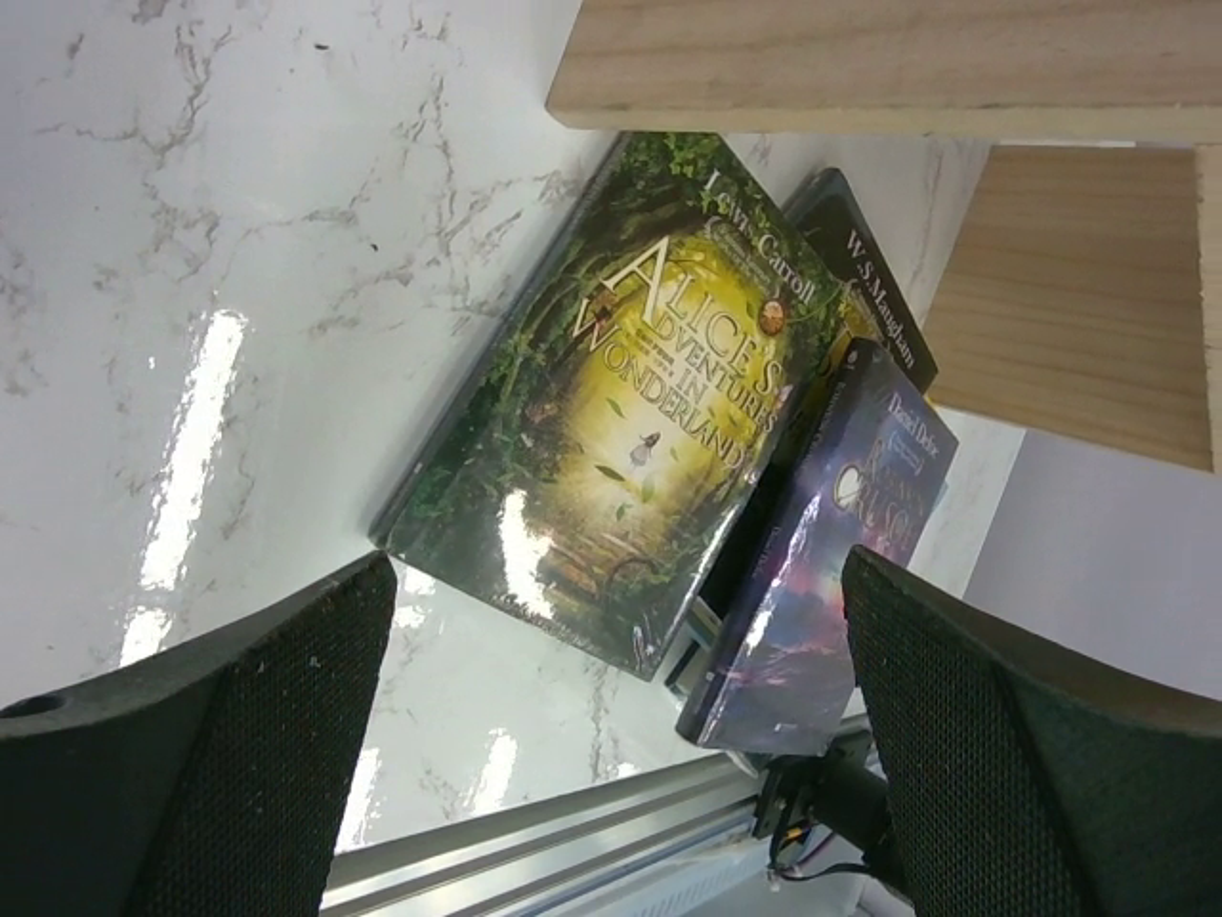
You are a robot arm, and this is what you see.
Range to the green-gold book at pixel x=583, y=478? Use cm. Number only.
30.8
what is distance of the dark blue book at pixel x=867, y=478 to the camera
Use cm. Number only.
39.7
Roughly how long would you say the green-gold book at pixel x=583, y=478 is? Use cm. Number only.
21.4
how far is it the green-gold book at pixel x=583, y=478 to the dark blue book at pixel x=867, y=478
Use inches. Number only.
6.7
